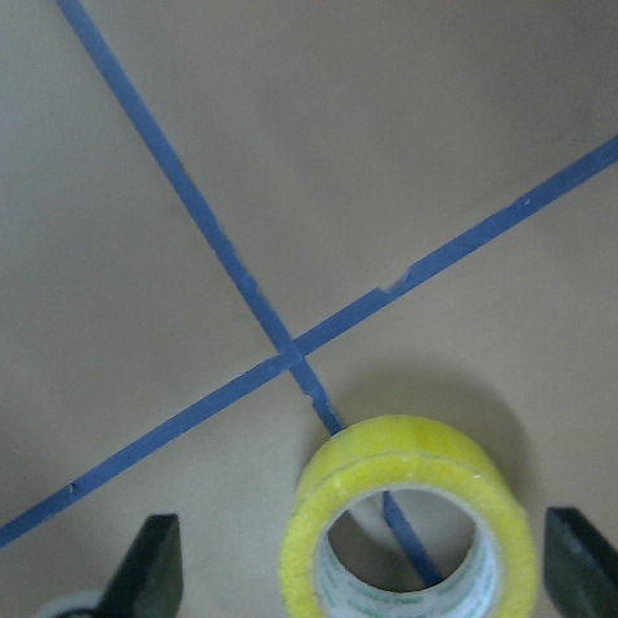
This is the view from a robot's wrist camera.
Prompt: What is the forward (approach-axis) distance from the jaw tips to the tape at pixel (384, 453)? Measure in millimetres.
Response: 96

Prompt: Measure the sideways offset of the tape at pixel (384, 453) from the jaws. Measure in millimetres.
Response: right: 18

